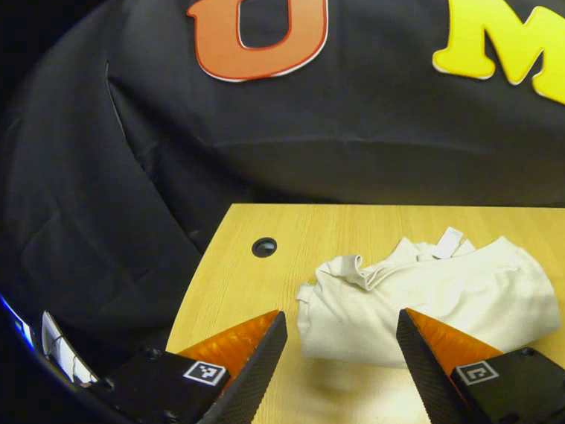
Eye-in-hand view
Compare pixel <439, 166> with the white garment at <437, 303>: which one is closer to the camera?
=> The white garment at <437, 303>
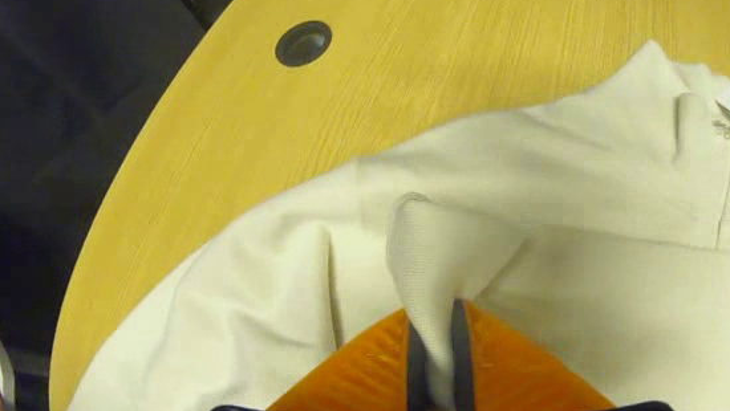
Compare the cream garment at <648, 252> with the wooden table at <436, 13>: which one is closer to the camera?
=> The cream garment
